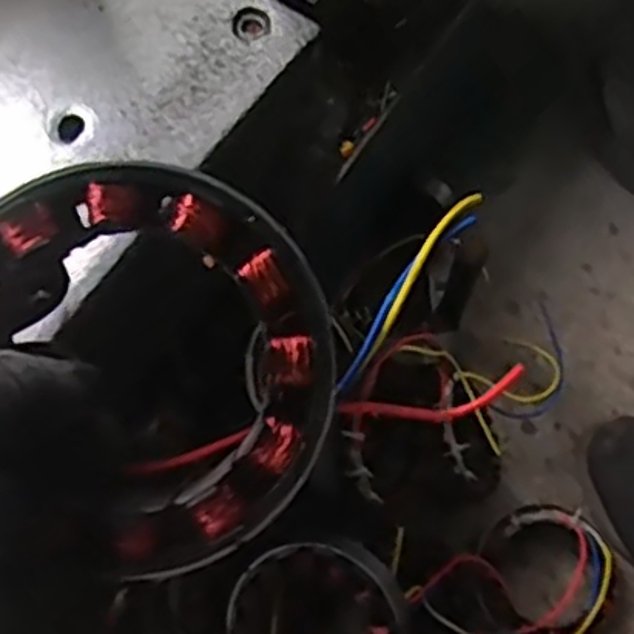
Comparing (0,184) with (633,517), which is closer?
(0,184)

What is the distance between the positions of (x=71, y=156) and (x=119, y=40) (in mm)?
69

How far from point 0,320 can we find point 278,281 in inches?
3.68

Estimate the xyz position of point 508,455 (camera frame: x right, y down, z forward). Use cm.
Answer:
(17.6, 12.7, 82.8)

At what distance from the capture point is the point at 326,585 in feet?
2.01

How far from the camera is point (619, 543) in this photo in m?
0.80

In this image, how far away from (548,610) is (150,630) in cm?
33.3

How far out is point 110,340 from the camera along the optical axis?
0.40m

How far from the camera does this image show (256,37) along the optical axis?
449 millimetres

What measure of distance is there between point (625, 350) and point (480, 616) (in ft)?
0.98

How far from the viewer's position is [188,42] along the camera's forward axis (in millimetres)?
447

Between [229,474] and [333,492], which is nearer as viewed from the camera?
[229,474]

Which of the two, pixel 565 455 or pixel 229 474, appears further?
pixel 565 455

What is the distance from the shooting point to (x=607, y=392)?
85.8 cm

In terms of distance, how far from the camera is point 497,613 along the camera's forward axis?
0.74m

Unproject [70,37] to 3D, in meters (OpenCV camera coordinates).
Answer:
(-0.122, -0.139, 0.446)

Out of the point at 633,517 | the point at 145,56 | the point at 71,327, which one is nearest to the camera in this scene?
the point at 71,327

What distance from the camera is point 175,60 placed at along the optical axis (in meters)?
0.44

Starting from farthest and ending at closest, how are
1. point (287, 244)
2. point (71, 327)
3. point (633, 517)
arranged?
point (633, 517)
point (71, 327)
point (287, 244)

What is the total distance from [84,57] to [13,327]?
20.2cm

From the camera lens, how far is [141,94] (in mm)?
435

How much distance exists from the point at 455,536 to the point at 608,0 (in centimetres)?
59.2

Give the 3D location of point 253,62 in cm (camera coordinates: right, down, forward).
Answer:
(-3.1, -12.6, 44.1)
